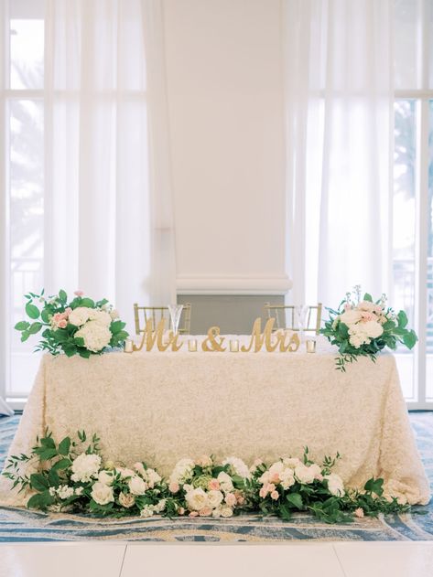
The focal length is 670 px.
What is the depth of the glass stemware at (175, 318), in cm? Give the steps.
Endpoints: (173, 305), (175, 335)
Actual size ≈ 14.3 cm
Size in the image = √((175 − 173)² + (335 − 305)²) = 30 px
Distance = focal length × actual size ÷ size in the image = 670 × 14.3 ÷ 30 = 319.4 cm
